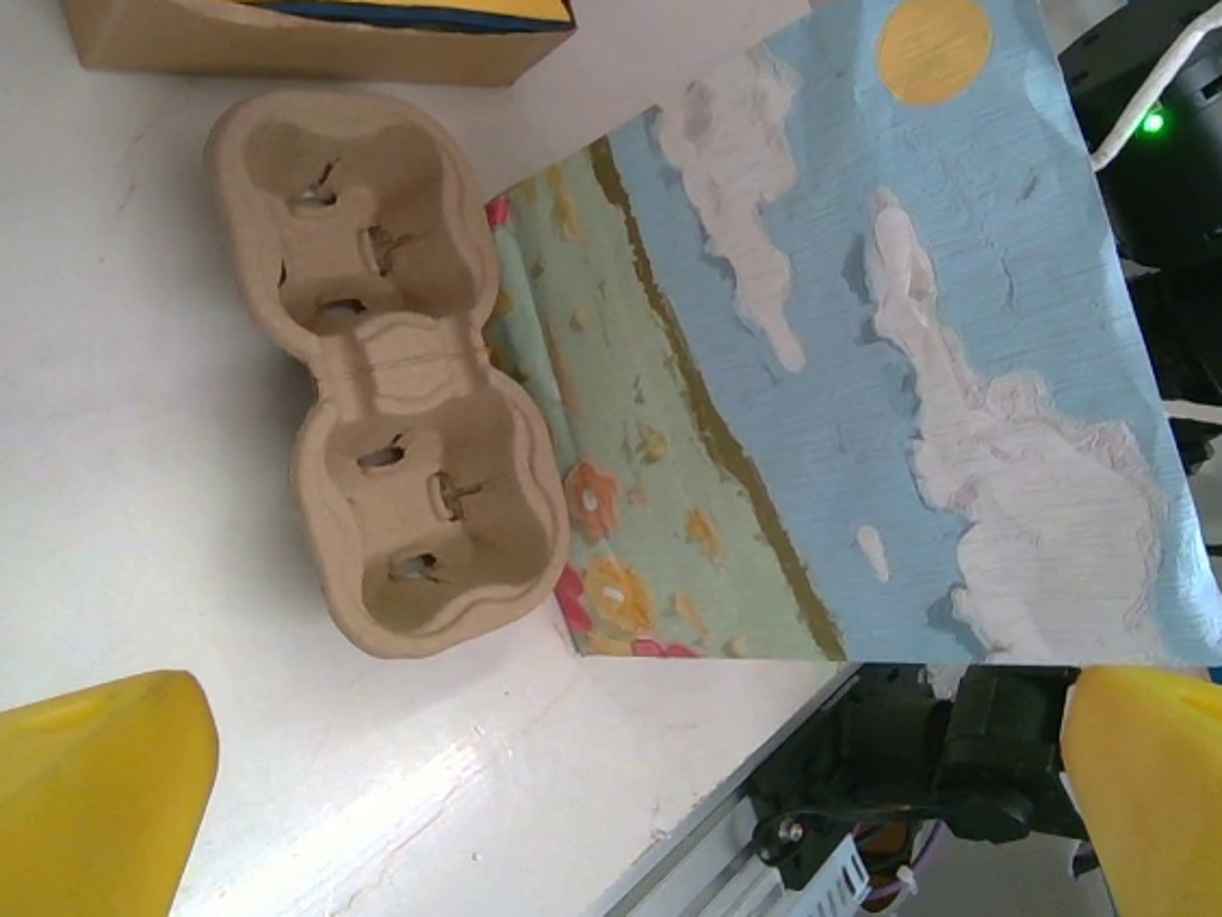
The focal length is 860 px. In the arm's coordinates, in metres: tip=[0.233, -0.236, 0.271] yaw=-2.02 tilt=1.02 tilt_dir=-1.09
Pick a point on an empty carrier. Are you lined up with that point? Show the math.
Empty carrier: pixel (395, 373)
Where the gripper would land if lowered vertically: (85, 686)
Offset right in the image ~ 0.072 m
Offset up in the image ~ 0.108 m
Image right, in the arm's axes = (cos(yaw), sin(yaw)) = (cos(-2.02), sin(-2.02)) = (-0.434, -0.901)
Image up, in the arm's axes = (-sin(yaw), cos(yaw)) = (0.901, -0.434)
Move = offset right * image right + offset up * image up = 0.072 * (-0.434, -0.901) + 0.108 * (0.901, -0.434) = (0.066, -0.112) m
Target = tip + move = (0.233, -0.236) + (0.066, -0.112) = (0.299, -0.348) m
Distance to move = sqrt(0.066**2 + (-0.112)**2) = 0.130 m
Lined up (within 0.02 m)? 0.130 >= 0.02, so no
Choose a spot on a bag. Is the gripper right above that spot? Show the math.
Bag: pixel (904, 354)
Where the gripper would land if lowered vertically: (85, 686)
Offset right in the image ~ 0.148 m
Offset up in the image ~ 0.090 m
Image right, in the arm's axes = (cos(yaw), sin(yaw)) = (cos(-2.02), sin(-2.02)) = (-0.434, -0.901)
Image up, in the arm's axes = (-sin(yaw), cos(yaw)) = (0.901, -0.434)
Move = offset right * image right + offset up * image up = 0.148 * (-0.434, -0.901) + 0.090 * (0.901, -0.434) = (0.017, -0.172) m
Target = tip + move = (0.233, -0.236) + (0.017, -0.172) = (0.250, -0.408) m
Distance to move = sqrt(0.017**2 + (-0.172)**2) = 0.173 m
Lined up (within 0.02 m)? 0.173 >= 0.02, so no
